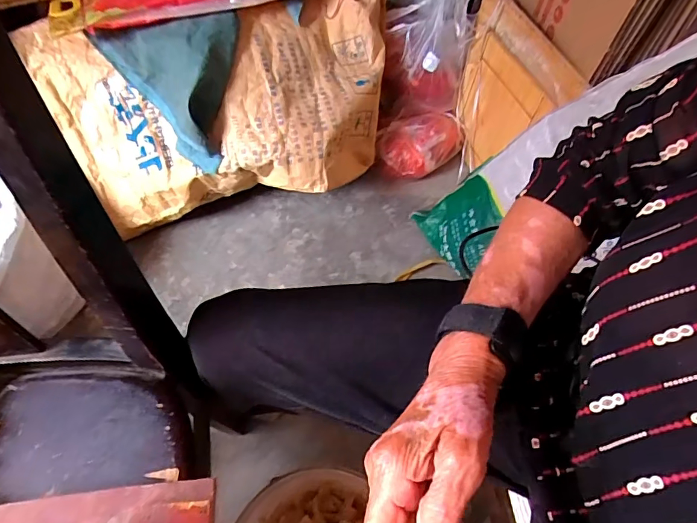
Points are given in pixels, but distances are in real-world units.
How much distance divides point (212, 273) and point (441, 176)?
0.618 meters

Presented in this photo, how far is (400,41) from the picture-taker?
1.099 metres

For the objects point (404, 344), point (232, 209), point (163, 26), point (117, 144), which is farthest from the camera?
point (232, 209)

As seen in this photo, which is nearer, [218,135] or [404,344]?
[404,344]

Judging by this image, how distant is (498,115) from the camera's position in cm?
99.7

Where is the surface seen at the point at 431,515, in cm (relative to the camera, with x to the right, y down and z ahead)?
(4.2, 12.9, 22.6)

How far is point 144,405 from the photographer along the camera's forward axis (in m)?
0.423

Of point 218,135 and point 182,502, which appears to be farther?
point 218,135

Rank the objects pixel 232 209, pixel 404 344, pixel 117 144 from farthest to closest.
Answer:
pixel 232 209 > pixel 117 144 > pixel 404 344

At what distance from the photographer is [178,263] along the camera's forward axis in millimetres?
1002

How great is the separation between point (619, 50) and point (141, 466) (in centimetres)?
91.6

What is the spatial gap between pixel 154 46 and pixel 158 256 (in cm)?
43.8

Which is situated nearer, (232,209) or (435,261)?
(435,261)

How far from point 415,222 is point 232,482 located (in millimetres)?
657

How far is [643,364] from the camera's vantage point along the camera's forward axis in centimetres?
26.4

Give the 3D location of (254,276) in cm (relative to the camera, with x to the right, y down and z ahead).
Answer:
(-21.0, 3.4, 99.0)

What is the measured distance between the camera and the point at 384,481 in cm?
24.0

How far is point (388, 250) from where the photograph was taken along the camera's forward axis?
3.388ft

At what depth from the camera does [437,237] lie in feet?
3.282

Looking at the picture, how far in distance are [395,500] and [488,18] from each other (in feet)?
3.456

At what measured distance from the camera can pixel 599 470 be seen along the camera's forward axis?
0.275 meters

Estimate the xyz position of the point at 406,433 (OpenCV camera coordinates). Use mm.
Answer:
(33, 98, 252)

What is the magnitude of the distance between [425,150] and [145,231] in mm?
689
